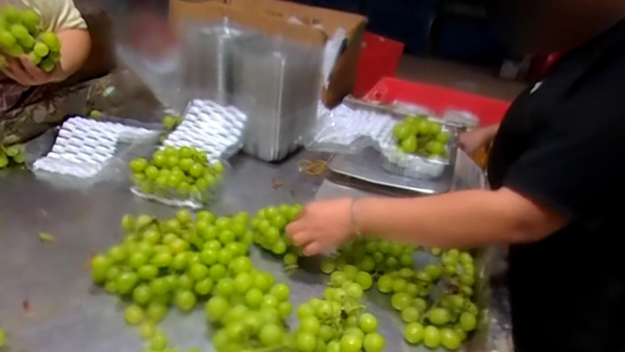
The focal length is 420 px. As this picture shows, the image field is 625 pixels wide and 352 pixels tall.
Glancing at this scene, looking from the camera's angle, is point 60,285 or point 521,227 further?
point 60,285

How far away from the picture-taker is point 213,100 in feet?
3.013

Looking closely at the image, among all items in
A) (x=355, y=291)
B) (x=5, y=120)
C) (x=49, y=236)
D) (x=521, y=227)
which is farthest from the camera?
(x=5, y=120)

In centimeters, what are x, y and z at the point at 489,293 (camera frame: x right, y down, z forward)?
(25.6, 17.0, 61.1)

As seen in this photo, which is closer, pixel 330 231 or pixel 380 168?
pixel 330 231

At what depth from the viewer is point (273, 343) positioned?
51.1cm

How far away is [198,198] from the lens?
2.614ft

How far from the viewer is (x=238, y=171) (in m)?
0.978

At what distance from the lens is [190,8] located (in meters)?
1.373

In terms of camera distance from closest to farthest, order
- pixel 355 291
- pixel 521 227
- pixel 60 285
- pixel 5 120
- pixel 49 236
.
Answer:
pixel 521 227
pixel 355 291
pixel 60 285
pixel 49 236
pixel 5 120

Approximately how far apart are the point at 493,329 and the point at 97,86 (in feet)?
3.890

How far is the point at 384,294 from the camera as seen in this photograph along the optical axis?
0.690 metres

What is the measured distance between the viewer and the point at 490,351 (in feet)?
1.712

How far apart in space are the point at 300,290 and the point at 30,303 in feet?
1.313

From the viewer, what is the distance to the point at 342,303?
60.2 centimetres

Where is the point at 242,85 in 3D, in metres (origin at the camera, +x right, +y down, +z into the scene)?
(-0.151, -0.195, 0.908)

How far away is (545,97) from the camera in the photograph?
57.6 centimetres

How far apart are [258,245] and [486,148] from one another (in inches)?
27.32

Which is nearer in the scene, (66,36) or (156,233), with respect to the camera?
(156,233)

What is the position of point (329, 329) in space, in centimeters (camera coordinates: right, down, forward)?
(2.2, 20.4, 56.2)

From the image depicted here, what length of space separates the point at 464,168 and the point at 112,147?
0.786 meters

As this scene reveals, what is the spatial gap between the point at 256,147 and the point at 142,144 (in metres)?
0.258

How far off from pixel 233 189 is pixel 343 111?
475 mm
